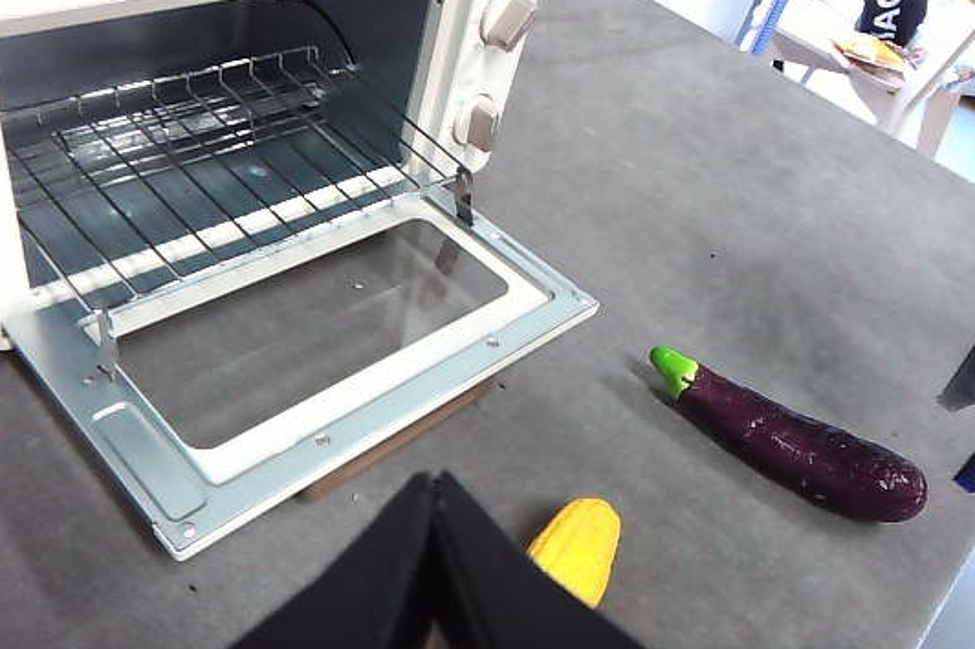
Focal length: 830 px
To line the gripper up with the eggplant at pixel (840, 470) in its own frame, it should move 23.1 centimetres right and 16.9 centimetres down.
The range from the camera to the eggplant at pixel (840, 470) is 47.5 centimetres.
